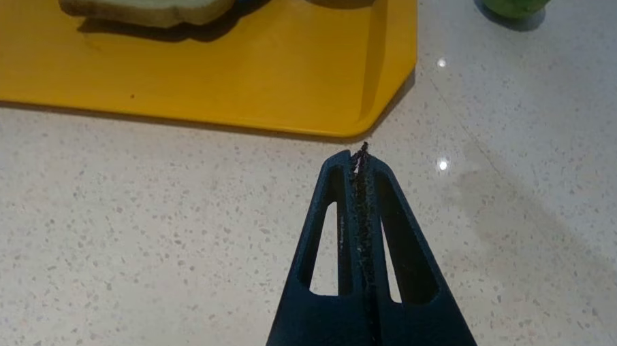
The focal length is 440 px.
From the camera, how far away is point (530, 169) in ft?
1.059

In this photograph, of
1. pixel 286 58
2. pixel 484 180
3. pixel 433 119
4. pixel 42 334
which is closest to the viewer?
pixel 42 334

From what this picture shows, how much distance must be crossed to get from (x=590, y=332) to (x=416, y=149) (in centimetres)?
16.3

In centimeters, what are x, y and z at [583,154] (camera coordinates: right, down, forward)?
(21.1, -1.4, 33.2)

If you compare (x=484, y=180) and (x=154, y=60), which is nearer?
(x=484, y=180)

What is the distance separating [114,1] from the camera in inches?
14.72

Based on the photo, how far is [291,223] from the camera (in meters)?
0.296

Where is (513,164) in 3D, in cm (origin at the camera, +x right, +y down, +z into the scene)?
(15.3, -0.6, 32.5)

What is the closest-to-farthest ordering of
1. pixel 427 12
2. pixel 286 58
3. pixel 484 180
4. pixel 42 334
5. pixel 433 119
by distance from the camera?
pixel 42 334 < pixel 484 180 < pixel 433 119 < pixel 286 58 < pixel 427 12

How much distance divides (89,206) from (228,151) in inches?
4.07

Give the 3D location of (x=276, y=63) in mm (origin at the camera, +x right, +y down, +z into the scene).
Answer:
(-27, -94, 382)

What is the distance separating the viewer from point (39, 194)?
0.307 meters

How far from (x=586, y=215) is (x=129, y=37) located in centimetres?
40.0

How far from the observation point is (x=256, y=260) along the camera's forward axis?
280 millimetres

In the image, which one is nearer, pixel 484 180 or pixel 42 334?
pixel 42 334

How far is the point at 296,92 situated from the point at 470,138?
14.3cm

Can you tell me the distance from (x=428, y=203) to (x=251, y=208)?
4.87 inches

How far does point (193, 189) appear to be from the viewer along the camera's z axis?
0.310m

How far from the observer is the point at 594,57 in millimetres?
395

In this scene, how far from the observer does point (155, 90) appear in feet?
1.192

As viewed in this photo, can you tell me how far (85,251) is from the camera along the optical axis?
282 millimetres

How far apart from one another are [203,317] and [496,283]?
0.184 metres
